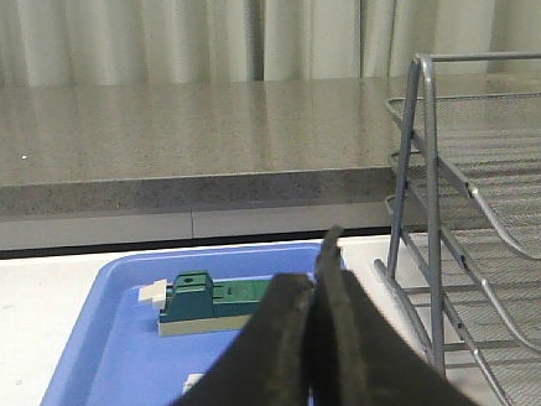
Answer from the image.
- Give the 3D distance separating the flat blue tray near 100,397 and the spot at pixel 98,280. Use cm.
- approx. 15.5cm
- The spot at pixel 358,321 nearer to the lens than the green block near 212,298?
- yes
- Camera-to-flat blue tray near 100,397 range, in cm?
- approx. 52.1cm
